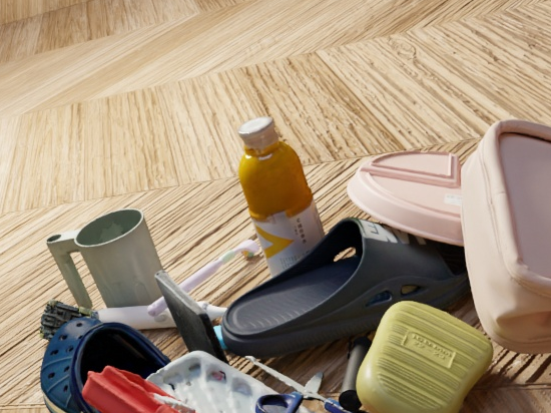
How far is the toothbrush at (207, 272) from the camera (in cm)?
102.4
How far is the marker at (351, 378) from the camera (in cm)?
79.0
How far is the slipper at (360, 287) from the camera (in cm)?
87.1
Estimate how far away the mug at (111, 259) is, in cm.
106.3
